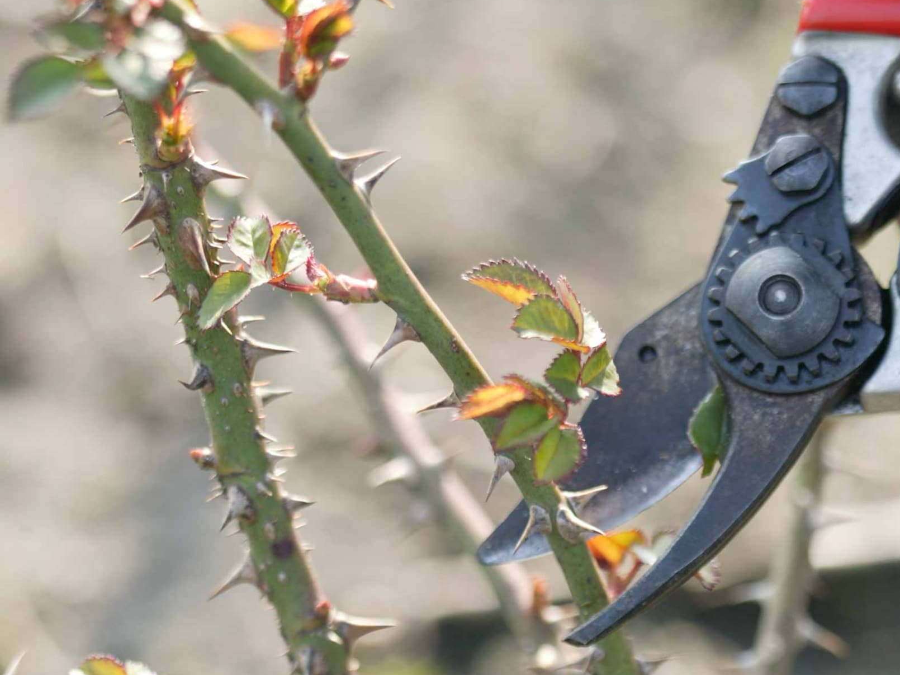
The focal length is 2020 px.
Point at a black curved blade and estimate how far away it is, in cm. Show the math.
Location: (631, 429)
Opposite edges: (502, 563), (698, 285)
Apparent span = sqrt((698 - 502)**2 + (563 - 285)**2) = 340 px
True span ~ 5.3 cm
Depth = focal length * true span / apparent span = 2020 * 5.3 / 340 = 31.5 cm
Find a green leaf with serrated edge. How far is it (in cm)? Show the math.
Location: (710, 429)
Opposite edges: (707, 475), (716, 386)
Apparent span = sqrt((716 - 707)**2 + (475 - 386)**2) = 89 px
True span ~ 1.4 cm
Depth = focal length * true span / apparent span = 2020 * 1.4 / 89 = 31.8 cm
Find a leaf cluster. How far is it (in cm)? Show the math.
Location: (560, 375)
Opposite edges: (530, 264), (553, 479)
Apparent span = sqrt((553 - 530)**2 + (479 - 264)**2) = 216 px
True span ~ 2.9 cm
Depth = focal length * true span / apparent span = 2020 * 2.9 / 216 = 27.1 cm
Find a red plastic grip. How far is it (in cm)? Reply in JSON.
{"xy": [884, 1], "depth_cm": 32.1}
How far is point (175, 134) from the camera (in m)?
0.270
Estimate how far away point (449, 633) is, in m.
0.544
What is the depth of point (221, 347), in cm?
28.9
